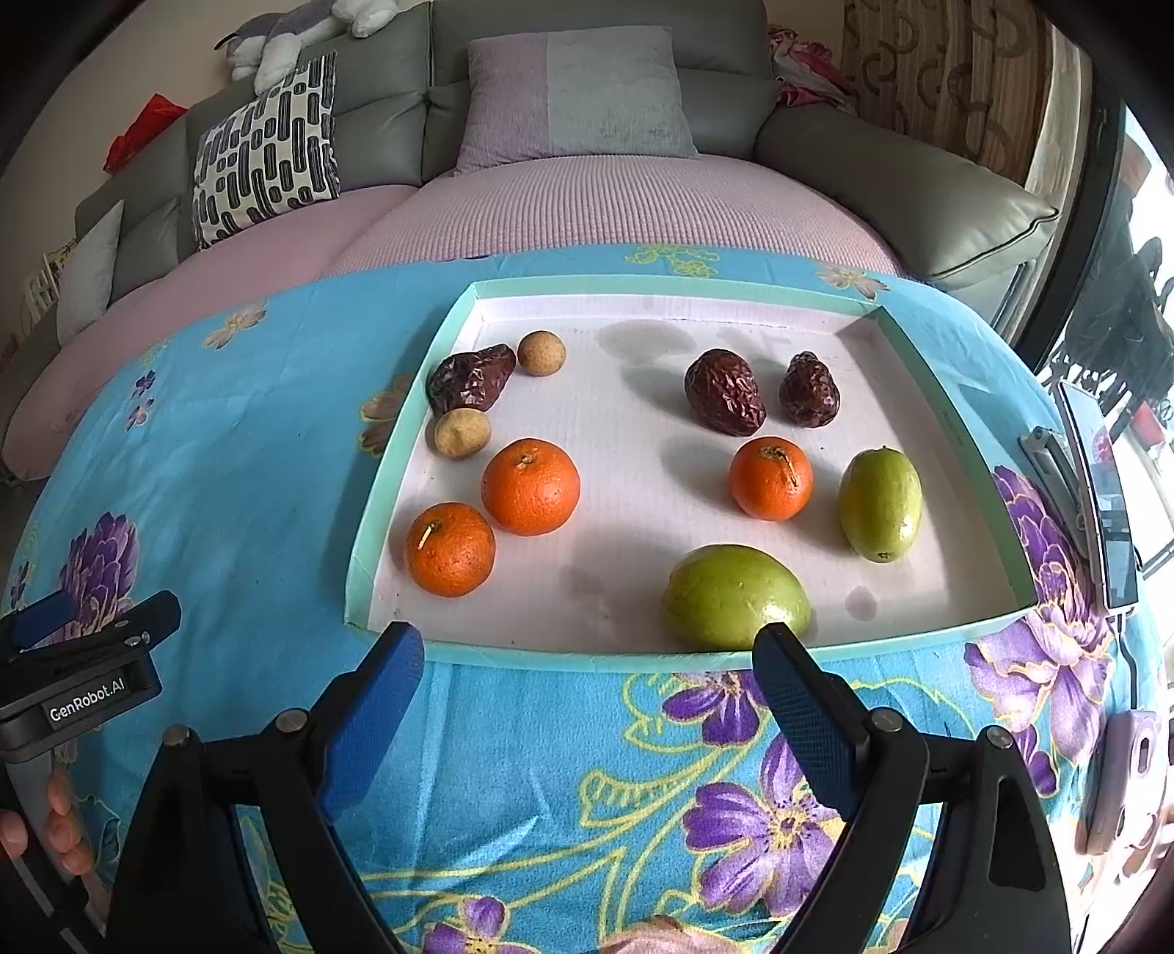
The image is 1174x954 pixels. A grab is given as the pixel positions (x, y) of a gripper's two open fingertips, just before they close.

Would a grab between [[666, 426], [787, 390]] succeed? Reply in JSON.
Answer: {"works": false, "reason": "blocked"}

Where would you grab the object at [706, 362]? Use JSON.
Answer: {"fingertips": [[657, 429], [757, 376]]}

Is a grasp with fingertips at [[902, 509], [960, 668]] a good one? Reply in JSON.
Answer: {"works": false, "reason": "finger_hits_object"}

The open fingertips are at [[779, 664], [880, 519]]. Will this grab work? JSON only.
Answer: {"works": false, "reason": "finger_hits_object"}

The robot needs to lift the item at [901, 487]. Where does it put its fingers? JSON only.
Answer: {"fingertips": [[843, 451], [903, 600]]}

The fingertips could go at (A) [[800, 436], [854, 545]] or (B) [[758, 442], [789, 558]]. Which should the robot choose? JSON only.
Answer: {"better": "B", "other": "misses"}

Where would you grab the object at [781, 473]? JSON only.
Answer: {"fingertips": [[737, 442], [785, 559]]}

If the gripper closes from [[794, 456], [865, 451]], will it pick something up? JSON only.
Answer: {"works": false, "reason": "misses"}

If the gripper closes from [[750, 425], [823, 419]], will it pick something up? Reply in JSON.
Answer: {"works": false, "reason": "finger_hits_object"}

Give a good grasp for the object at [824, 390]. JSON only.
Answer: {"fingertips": [[776, 358], [825, 452]]}

